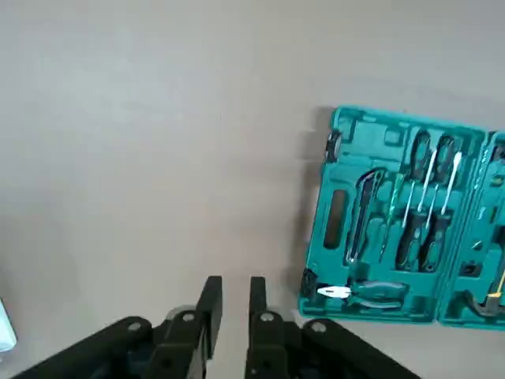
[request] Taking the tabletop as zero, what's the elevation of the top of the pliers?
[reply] 1.1 in
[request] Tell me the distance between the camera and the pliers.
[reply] 21.2 in
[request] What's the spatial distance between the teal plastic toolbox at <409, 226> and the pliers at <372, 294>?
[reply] 5.4 in
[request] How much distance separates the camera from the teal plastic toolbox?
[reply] 20.1 in
